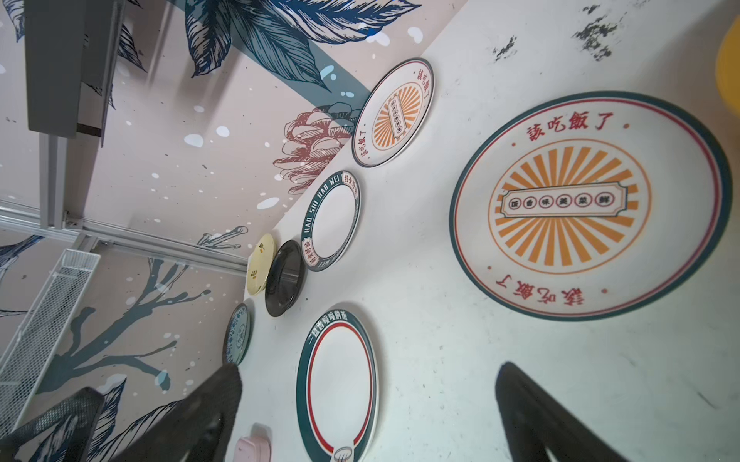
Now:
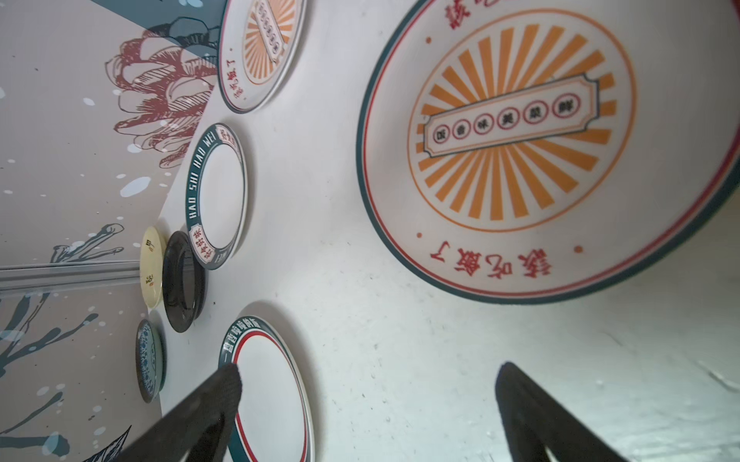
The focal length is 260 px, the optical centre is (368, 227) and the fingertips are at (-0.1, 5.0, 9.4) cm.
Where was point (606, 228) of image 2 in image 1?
[625, 280]
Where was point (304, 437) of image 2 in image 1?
[367, 413]
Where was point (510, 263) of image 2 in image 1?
[555, 295]
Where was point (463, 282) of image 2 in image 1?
[519, 302]
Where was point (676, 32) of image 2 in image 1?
[680, 167]
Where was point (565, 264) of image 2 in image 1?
[594, 299]
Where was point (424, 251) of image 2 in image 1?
[492, 279]
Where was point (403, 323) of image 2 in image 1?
[466, 332]
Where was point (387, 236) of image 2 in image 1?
[465, 265]
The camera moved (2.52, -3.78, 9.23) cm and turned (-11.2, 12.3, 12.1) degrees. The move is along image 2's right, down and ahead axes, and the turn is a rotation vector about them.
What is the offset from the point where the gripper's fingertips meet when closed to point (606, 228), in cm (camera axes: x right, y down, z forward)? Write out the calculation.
Match in image 1: (625, 280)
Lens distortion: small
Corrected for the turn = (625, 280) rotated by (11.2, -12.3, -12.1) degrees = (532, 184)
Disparity in x = 532 − 606 = -74 px
Pixels from centre = 532 − 368 = 164 px
Depth = (focal length × move right − pixels from centre × move ahead) / disparity = (260 × 2.52 − 164 × 9.23) / (-74) = (655.2 − 1513.72) / (-74) = -858.52 / (-74) = 11.6 cm
Right of the camera = (x − centre x) × depth / focal length = (606 − 368) × 11.6 / 260 = 10.6 cm
Down from the camera = (y − centre y) × depth / focal length = (228 − 227) × 11.6 / 260 = 0.0 cm
Offset = (right, down, depth) − fingertips = (10.6, 0.0, 11.6) − (-0.1, 5.0, 9.4) = (10.7, -5.0, 2.2) cm
Is that point where the fingertips would close? no
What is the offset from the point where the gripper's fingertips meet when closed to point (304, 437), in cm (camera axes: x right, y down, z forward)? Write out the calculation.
Match in image 1: (367, 413)
Lens distortion: small
Corrected for the turn = (367, 413) rotated by (11.2, -12.3, -12.1) degrees = (344, 348)
Disparity in y = 348 − 437 = -89 px
Pixels from centre = 348 − 227 = 121 px
Depth = (focal length × move down − pixels from centre × move ahead) / disparity = (260 × (-3.78) − 121 × 9.23) / (-89) = (-982.8 − 1116.83) / (-89) = -2099.63 / (-89) = 23.6 cm
Right of the camera ≈ -5.9 cm
Down from the camera ≈ 18.0 cm
Offset = (right, down, depth) − fingertips = (-5.9, 18.0, 23.6) − (-0.1, 5.0, 9.4) = (-5.8, 13.0, 14.2) cm
Is that point where the fingertips would close? no
